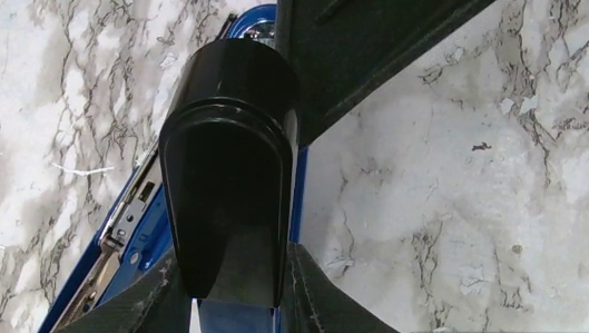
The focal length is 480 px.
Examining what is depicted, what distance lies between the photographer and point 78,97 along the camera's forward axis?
0.292 metres

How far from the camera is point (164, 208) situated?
240mm

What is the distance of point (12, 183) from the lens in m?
0.279

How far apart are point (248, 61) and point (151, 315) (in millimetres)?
53

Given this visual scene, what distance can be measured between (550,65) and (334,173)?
12.5 centimetres

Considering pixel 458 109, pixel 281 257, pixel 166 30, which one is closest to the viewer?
pixel 281 257

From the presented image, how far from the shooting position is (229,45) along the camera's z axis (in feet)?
0.331

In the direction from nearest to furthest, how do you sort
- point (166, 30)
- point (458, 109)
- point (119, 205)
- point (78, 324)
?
point (78, 324), point (119, 205), point (458, 109), point (166, 30)

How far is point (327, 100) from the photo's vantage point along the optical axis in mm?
131

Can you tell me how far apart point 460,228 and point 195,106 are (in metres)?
0.185

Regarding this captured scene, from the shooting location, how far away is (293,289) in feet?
0.364

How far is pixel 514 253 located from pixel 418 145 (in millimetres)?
70

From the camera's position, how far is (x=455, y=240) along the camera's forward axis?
239mm

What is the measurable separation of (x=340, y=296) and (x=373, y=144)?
16.8 centimetres

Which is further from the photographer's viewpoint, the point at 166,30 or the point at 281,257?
the point at 166,30

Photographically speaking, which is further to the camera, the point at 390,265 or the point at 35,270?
the point at 35,270

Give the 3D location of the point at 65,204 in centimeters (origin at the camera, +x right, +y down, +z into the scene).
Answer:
(-13.3, 2.2, 27.1)

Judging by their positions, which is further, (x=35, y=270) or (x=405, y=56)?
(x=35, y=270)

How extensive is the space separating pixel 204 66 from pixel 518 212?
0.195 meters

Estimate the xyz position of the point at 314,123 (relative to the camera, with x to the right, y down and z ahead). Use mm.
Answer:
(5, -12, 134)

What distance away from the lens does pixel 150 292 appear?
0.098 m

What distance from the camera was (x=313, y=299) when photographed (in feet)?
0.318

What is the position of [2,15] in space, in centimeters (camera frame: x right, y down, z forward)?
(-19.9, -10.4, 32.0)
